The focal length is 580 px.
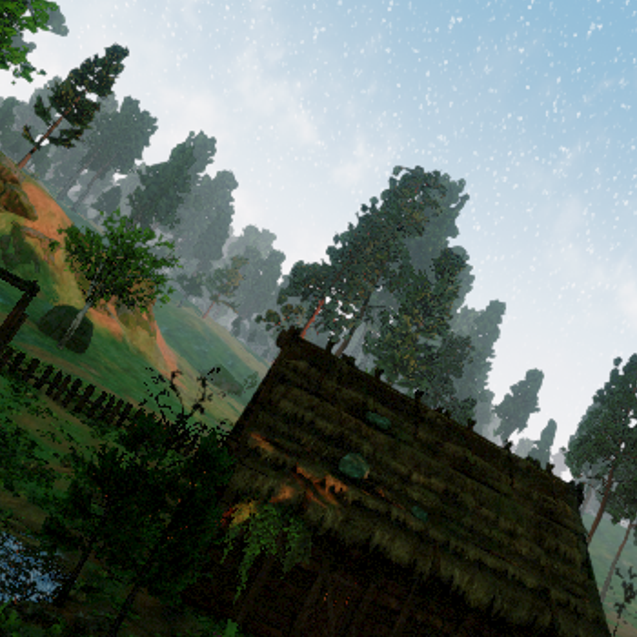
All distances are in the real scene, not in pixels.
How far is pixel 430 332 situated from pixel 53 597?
205 ft

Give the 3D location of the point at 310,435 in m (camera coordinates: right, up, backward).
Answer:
(-0.11, -3.41, -16.98)

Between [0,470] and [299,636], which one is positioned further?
[0,470]

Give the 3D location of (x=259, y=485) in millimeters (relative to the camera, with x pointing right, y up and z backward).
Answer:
(-1385, -4268, -15192)

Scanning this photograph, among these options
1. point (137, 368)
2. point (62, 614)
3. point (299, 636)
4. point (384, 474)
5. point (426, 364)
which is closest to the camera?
point (62, 614)

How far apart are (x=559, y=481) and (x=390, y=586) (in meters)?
8.78

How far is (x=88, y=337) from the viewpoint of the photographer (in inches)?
1784

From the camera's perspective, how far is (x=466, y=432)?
20.4m

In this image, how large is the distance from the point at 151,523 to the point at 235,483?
25.2 ft

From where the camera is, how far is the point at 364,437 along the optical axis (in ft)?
59.1

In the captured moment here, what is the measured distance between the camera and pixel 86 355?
151 ft

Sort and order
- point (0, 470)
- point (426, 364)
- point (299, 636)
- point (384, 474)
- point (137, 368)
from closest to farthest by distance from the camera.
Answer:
point (299, 636)
point (384, 474)
point (0, 470)
point (137, 368)
point (426, 364)

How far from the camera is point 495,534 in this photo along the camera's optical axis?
17.4m

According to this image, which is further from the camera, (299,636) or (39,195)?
(39,195)

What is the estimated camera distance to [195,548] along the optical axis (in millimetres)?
9903

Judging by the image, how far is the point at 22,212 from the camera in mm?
54225

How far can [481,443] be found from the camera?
2036cm

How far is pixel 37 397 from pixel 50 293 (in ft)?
99.0

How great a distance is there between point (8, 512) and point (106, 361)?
33.6m

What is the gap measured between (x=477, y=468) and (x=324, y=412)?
5.88 m

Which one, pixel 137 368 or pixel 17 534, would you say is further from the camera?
pixel 137 368

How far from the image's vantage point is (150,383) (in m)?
51.3

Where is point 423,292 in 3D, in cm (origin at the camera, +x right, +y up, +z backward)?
(1363, 322, -7242)
